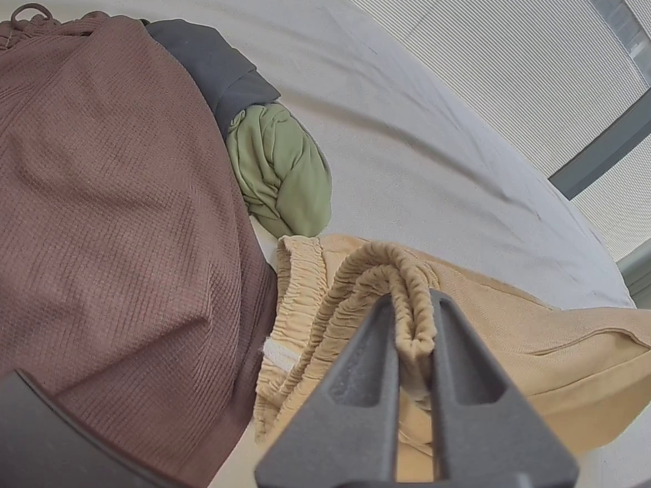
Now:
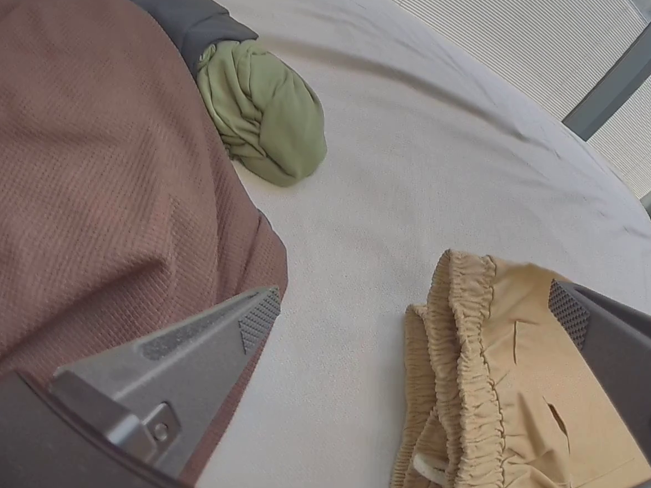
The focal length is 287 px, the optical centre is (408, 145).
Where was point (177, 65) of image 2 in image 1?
[211, 129]
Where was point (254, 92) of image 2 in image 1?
[277, 161]
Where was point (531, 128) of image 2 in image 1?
[517, 188]
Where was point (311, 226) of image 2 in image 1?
hidden
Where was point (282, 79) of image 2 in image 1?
[301, 150]
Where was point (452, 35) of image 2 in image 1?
[455, 84]
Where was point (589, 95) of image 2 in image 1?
[578, 156]
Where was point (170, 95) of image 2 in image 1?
[205, 161]
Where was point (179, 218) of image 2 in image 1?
[216, 280]
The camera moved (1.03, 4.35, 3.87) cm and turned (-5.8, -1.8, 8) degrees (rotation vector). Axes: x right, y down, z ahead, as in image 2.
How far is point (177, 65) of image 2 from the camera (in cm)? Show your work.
Same point in image 1: (211, 129)
Lens distortion: too large to triangulate
Estimated depth ≈ 15.7 cm
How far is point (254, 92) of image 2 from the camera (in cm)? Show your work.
Same point in image 1: (277, 161)
Lens distortion: too large to triangulate
Estimated depth ≈ 19.0 cm
